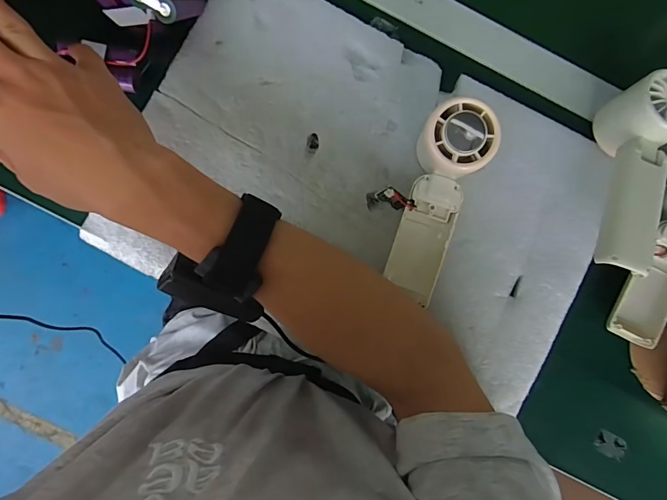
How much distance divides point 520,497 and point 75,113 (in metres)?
0.32

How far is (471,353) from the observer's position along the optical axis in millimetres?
322

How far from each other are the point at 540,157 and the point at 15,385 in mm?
1302

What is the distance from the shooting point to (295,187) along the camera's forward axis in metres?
0.33

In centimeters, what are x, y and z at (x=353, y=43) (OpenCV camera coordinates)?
(1.9, -18.3, 33.4)

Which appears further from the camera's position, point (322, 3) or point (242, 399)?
point (322, 3)

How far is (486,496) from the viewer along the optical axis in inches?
7.94

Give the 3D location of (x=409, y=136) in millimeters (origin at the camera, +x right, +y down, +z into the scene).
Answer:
(68, -100, 329)

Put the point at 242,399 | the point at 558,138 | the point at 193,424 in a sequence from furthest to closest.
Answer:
the point at 558,138, the point at 242,399, the point at 193,424

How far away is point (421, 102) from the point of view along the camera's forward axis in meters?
0.33

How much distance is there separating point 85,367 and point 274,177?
1027 mm

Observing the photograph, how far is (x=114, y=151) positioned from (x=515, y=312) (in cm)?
31.7

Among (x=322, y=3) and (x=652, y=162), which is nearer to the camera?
(x=652, y=162)

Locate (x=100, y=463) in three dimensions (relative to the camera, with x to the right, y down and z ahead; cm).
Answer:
(-12.1, 11.1, 20.5)

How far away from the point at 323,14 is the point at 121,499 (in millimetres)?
370

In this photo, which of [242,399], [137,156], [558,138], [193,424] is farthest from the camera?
[558,138]

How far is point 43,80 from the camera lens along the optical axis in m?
0.22

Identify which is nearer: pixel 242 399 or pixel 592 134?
pixel 242 399

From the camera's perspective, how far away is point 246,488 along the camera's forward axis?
0.674 ft

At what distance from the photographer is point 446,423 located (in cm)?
22.9

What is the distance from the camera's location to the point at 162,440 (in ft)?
0.75

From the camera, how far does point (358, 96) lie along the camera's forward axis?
33.2 centimetres

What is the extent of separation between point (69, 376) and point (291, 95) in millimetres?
1094
